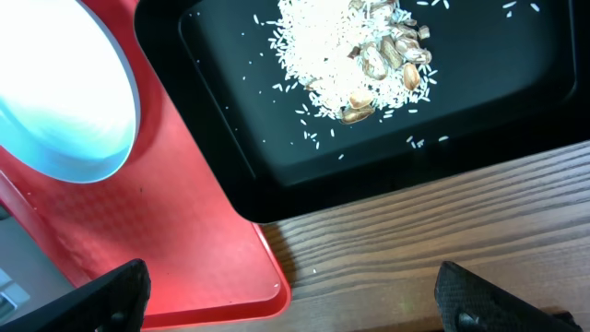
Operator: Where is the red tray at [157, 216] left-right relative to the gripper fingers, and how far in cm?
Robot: left by 14.9 cm
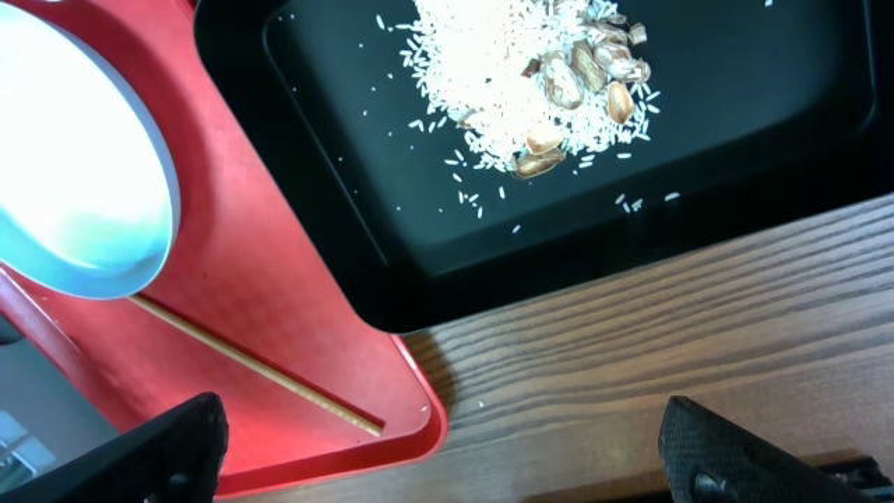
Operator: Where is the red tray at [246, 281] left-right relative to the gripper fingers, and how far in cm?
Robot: left by 13.4 cm
